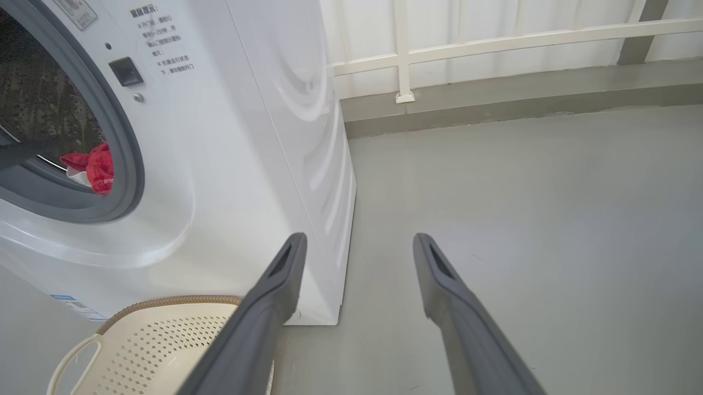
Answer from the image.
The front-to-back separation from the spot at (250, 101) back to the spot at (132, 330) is 22.6 cm.
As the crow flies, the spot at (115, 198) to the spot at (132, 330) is 28.1 cm.
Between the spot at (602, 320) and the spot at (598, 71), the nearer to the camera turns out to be the spot at (602, 320).
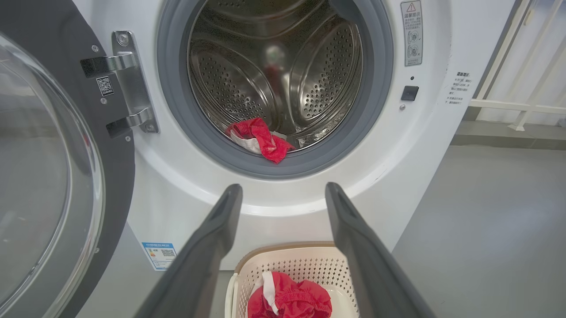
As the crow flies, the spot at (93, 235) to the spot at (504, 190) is 138.0 cm.
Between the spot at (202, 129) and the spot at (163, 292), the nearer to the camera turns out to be the spot at (163, 292).
